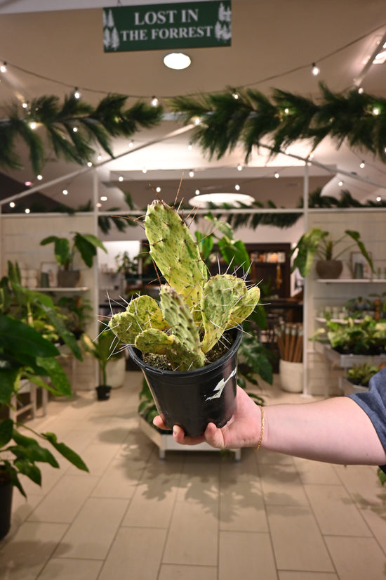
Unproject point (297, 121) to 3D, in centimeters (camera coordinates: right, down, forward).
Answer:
(66, -105, 248)

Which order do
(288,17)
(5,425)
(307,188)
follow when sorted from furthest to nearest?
1. (307,188)
2. (288,17)
3. (5,425)

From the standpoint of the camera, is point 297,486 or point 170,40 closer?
point 170,40

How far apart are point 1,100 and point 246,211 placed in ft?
8.85

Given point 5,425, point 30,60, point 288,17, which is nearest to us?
point 5,425

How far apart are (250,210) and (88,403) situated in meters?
2.79

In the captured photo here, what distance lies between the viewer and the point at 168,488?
2545 millimetres

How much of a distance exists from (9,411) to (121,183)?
3.27 metres

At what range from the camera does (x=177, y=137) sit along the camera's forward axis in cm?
509

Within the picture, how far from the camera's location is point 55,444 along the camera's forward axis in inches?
76.9

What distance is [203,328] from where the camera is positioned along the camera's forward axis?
658 mm

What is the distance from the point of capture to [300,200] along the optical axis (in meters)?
4.69

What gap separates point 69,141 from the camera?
248 centimetres

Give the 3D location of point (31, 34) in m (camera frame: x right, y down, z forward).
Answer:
(-1.24, -1.96, 3.04)

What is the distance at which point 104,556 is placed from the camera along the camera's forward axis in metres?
1.91

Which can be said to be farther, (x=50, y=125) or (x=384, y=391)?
(x=50, y=125)

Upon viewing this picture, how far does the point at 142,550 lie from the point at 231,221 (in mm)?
3406

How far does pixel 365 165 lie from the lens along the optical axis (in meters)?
5.47

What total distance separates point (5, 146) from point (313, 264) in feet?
11.3

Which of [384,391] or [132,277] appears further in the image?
[132,277]

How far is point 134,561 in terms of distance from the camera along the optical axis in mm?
1874

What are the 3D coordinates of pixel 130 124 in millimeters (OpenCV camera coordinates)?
(-388, -1031, 2473)

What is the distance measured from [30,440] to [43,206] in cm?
355
